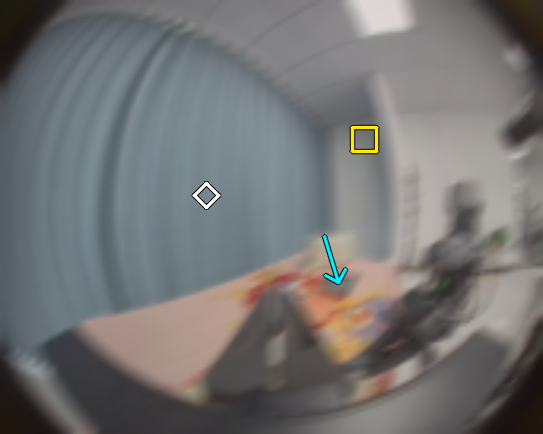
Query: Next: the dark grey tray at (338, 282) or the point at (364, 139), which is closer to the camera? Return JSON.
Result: {"answer": "dark grey tray at (338, 282)"}
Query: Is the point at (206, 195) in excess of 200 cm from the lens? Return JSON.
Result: {"answer": false}
